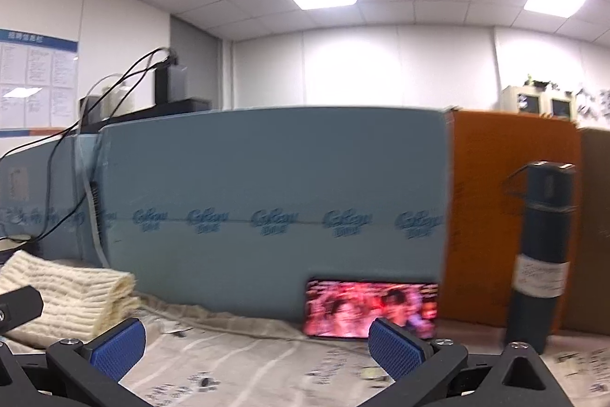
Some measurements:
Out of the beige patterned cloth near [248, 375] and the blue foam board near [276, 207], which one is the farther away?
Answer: blue foam board
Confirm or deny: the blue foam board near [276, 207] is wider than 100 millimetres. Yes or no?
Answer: yes
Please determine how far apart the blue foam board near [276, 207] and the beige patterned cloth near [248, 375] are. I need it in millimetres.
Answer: 198
